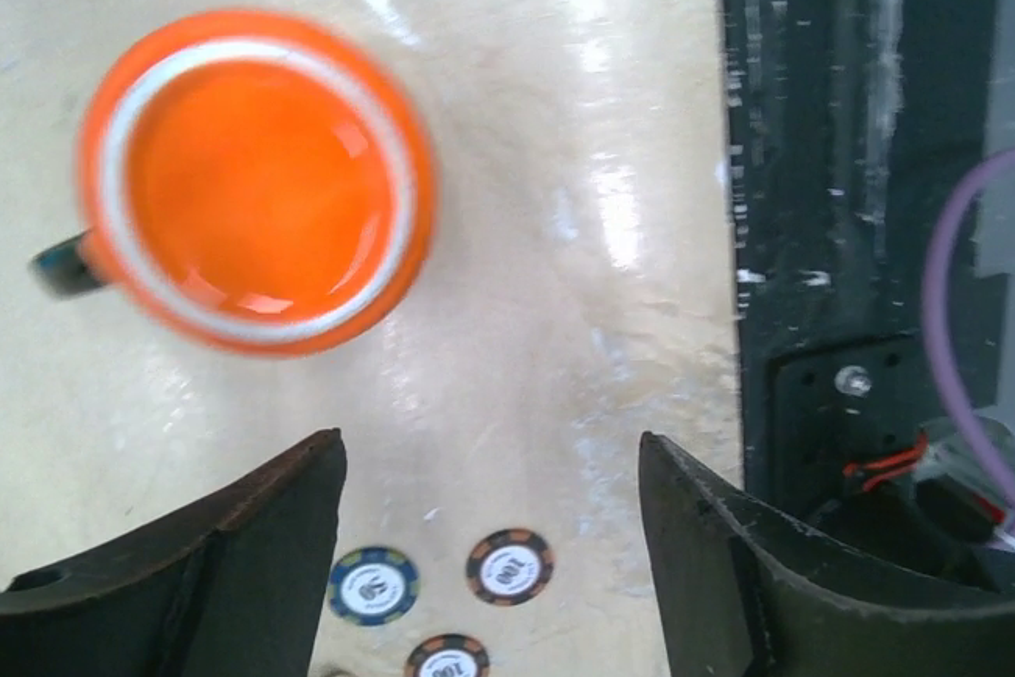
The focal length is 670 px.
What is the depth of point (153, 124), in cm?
14.8
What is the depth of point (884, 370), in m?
0.297
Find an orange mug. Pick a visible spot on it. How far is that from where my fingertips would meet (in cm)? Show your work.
Where the fingertips would meet: at (491, 451), depth ≈ 14.8 cm
Orange mug: at (258, 178), depth ≈ 16.1 cm
Forward = object depth - fingertip depth = 16.1 - 14.8 = 1.3 cm
Right of the fingertips ≈ -5.7 cm
Down from the fingertips ≈ -6.3 cm
Total distance = √(forward² + right² + down²) = √(1.3² + (-5.7)² + (-6.3)²) = 8.6 cm
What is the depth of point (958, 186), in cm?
27.8
